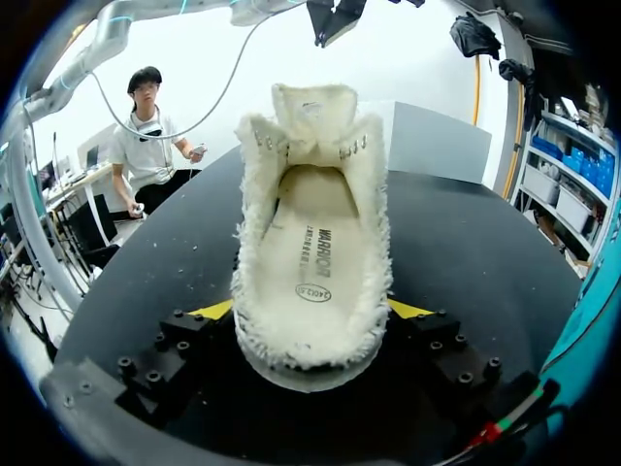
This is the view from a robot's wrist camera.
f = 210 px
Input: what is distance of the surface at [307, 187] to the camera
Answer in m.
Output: 0.177 m
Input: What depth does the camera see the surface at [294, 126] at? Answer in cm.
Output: 15.4 cm
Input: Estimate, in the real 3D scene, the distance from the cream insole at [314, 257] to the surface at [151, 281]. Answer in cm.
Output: 13.3 cm
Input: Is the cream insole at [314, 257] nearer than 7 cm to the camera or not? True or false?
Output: false
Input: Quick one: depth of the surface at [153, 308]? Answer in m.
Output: 0.103 m
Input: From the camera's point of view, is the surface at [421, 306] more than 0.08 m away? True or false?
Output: true
